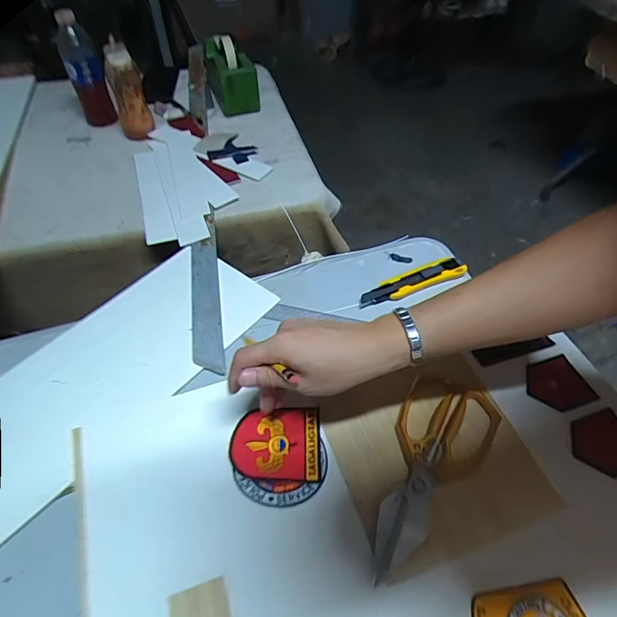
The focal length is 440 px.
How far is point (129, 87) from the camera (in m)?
0.787
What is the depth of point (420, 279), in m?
0.606
